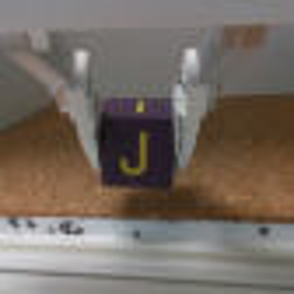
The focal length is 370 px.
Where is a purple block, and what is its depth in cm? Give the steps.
Position in the image: (138, 138)
Endpoints: (103, 143), (173, 143)
Apparent size = 173 - 103 = 70 px
Real size ~ 3.5 cm
Depth = focal length * real size / apparent size = 370 * 3.5 / 70 = 18.5 cm
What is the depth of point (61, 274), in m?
0.17
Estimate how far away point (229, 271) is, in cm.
16.8
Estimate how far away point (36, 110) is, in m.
0.43
